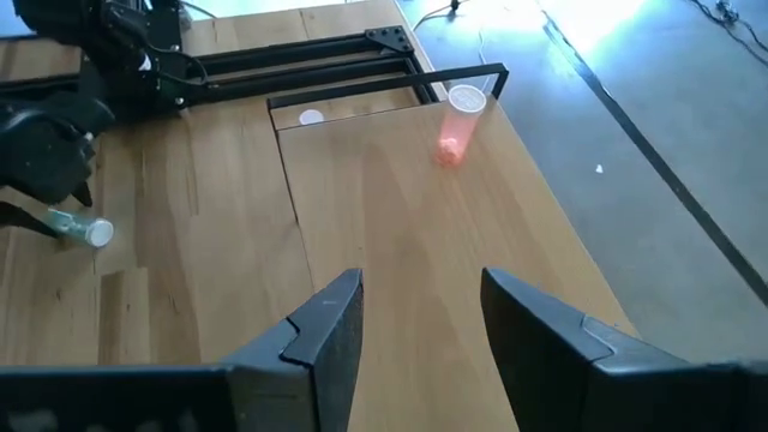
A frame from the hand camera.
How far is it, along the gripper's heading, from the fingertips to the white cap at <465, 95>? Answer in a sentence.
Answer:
The along-axis distance from the fingertips to the white cap at <465, 95> works out to 0.185 m.
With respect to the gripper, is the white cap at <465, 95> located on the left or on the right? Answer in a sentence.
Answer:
In the photo, the white cap at <465, 95> is found to the right of the gripper.
